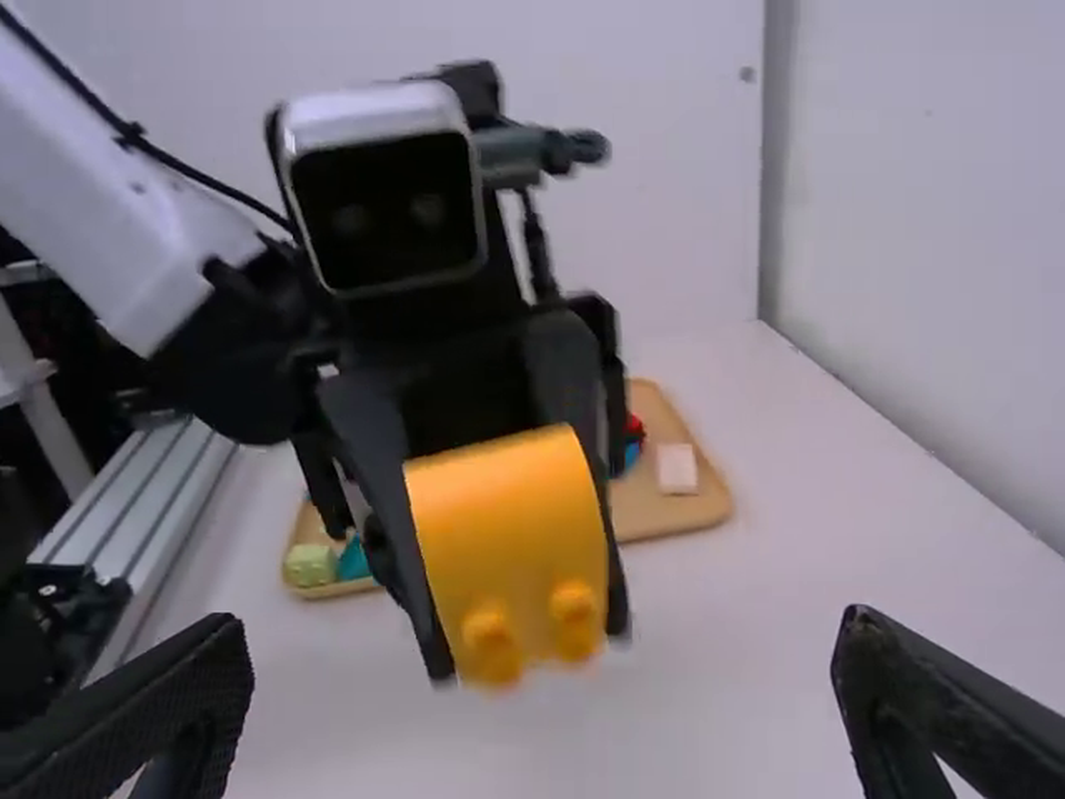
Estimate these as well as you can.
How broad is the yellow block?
About 0.033 meters
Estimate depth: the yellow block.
About 0.117 meters
